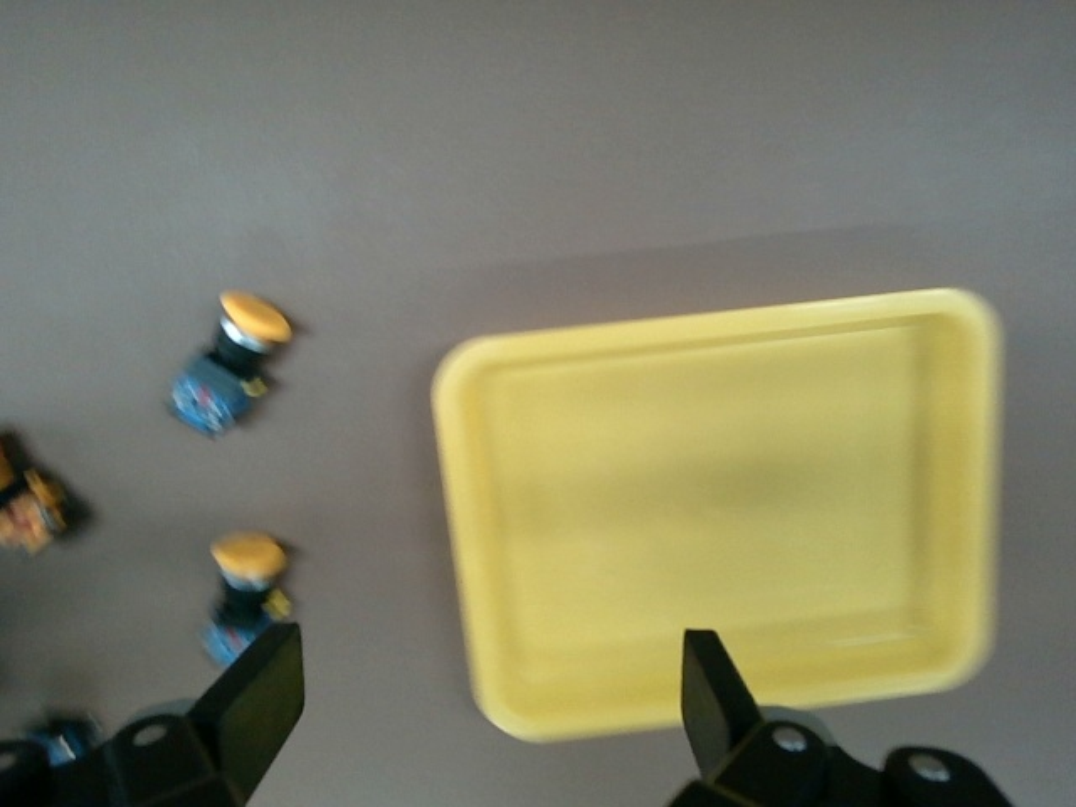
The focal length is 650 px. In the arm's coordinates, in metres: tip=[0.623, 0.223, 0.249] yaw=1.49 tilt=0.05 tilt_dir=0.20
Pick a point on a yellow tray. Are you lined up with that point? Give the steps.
Yellow tray: pixel (723, 505)
Spot straight below the gripper: (515, 435)
Gap right in the image ≈ 0.135 m
Gap up in the image ≈ -0.049 m
Image right, in the arm's axes = (cos(yaw), sin(yaw)) = (cos(1.49), sin(1.49)) = (0.081, 0.997)
Image up, in the arm's axes = (-sin(yaw), cos(yaw)) = (-0.997, 0.081)
Move = gap right × image right + gap up × image up = 0.135 × (0.081, 0.997) + (-0.049) × (-0.997, 0.081) = (0.060, 0.131) m
New position = tip + move = (0.623, 0.223) + (0.060, 0.131) = (0.683, 0.354) m
Distance to move = √(0.060² + 0.131²) = 0.144 m
Lined up (within 0.02 m)? 0.144 ≥ 0.02, so no
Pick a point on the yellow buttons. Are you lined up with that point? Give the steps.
Yellow buttons: pixel (229, 362)
Spot straight below the gripper: (515, 435)
Gap right in the image ≈ -0.163 m
Gap up in the image ≈ 0.051 m
Image right, in the arm's axes = (cos(yaw), sin(yaw)) = (cos(1.49), sin(1.49)) = (0.081, 0.997)
Image up, in the arm's axes = (-sin(yaw), cos(yaw)) = (-0.997, 0.081)
Move = gap right × image right + gap up × image up = -0.163 × (0.081, 0.997) + 0.051 × (-0.997, 0.081) = (-0.064, -0.158) m
New position = tip + move = (0.623, 0.223) + (-0.064, -0.158) = (0.559, 0.065) m
Distance to move = √((-0.064)² + (-0.158)²) = 0.170 m
Lined up (within 0.02 m)? 0.170 ≥ 0.02, so no
